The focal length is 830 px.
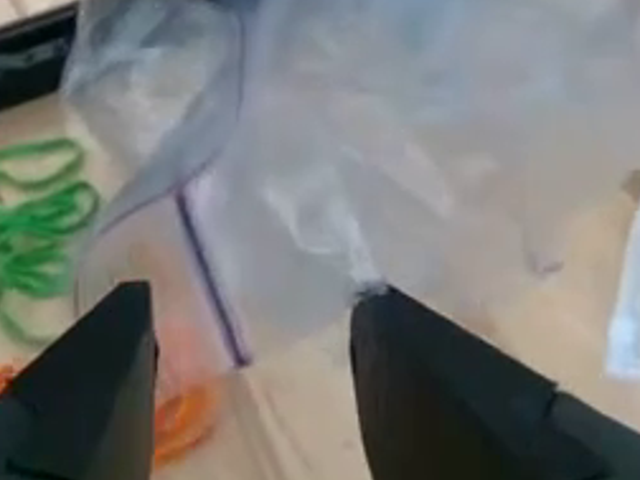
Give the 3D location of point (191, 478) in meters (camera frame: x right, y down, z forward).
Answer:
(-0.053, 0.096, 0.336)

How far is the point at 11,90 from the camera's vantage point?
0.51 metres

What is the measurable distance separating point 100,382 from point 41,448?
0.01 m

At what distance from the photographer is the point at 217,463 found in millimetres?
340

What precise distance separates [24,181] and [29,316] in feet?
0.34

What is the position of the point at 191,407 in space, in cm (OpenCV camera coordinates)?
(-5.6, 7.2, 35.5)

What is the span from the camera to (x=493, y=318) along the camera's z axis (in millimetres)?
376

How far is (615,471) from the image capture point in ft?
0.22

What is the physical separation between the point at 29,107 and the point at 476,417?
1.614 ft

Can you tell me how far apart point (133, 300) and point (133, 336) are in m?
0.01

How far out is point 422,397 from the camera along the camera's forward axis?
0.09 metres

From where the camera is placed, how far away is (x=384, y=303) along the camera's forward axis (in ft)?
0.33

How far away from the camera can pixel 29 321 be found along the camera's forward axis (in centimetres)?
39.5

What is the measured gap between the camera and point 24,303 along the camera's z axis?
1.320ft

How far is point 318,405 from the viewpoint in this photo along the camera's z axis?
354 millimetres

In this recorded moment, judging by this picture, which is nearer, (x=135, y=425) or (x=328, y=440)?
(x=135, y=425)

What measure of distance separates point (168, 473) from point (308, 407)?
0.06 meters

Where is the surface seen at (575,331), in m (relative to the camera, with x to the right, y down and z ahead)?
(0.105, 0.037, 0.369)
